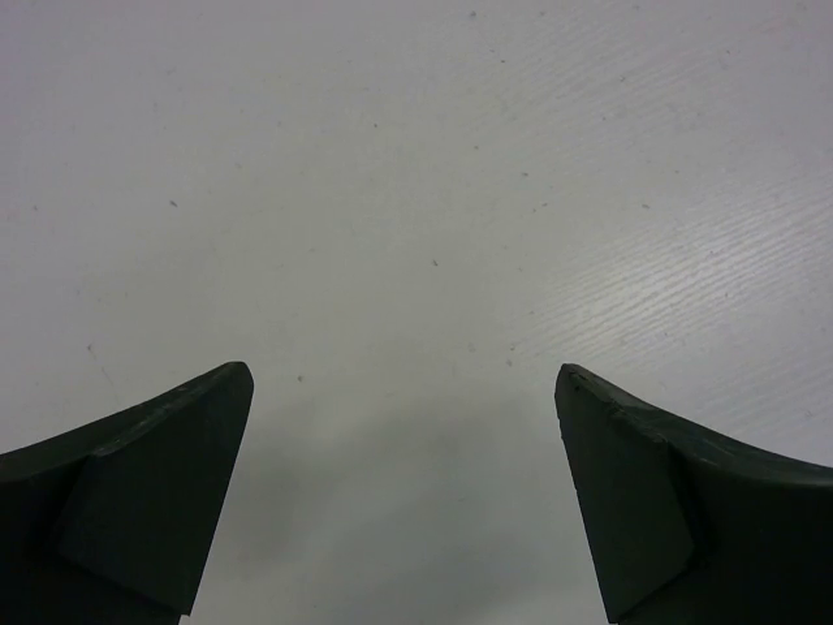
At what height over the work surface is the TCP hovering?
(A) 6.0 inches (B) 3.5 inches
B
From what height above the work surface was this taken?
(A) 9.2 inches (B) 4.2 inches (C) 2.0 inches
A
